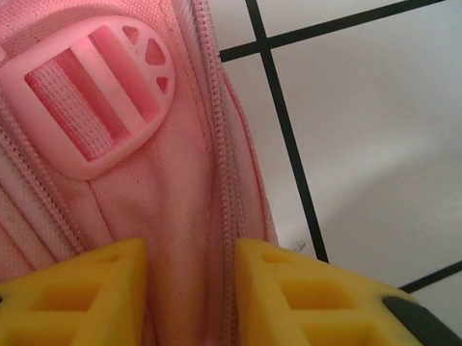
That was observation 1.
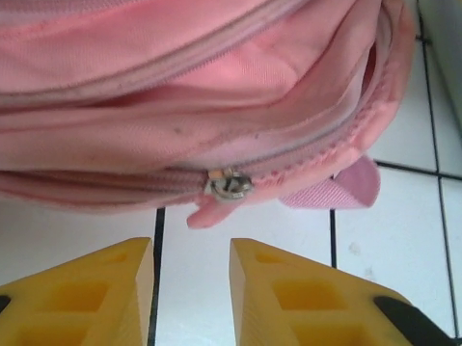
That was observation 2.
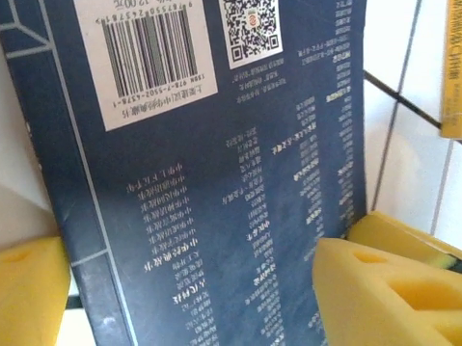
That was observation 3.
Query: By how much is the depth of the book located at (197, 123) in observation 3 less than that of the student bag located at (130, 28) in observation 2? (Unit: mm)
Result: 22 mm.
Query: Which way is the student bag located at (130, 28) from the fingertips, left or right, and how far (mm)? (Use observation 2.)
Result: Left 19 mm.
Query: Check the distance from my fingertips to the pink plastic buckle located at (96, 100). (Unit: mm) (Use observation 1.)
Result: Approximately 46 mm.
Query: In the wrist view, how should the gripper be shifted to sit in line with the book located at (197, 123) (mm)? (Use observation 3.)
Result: Right 1 mm; up 27 mm.
